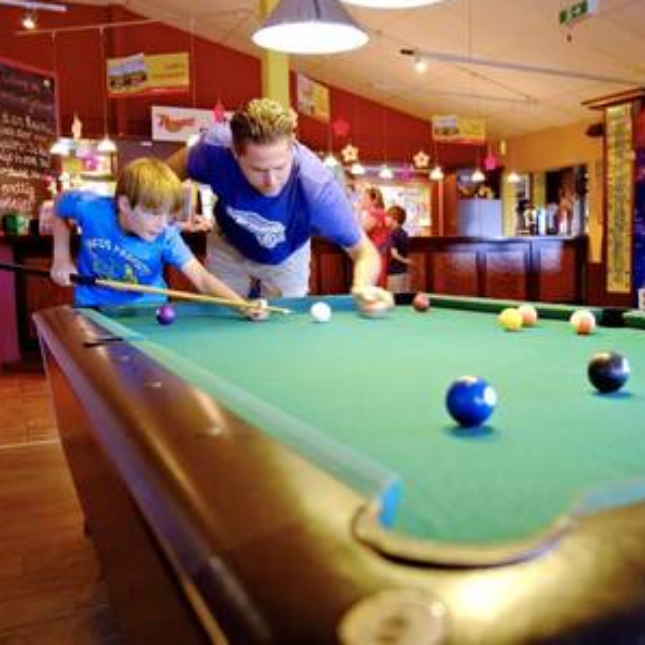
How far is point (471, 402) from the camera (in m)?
1.017
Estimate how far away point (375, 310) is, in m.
2.675
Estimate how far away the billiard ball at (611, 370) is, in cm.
125.2
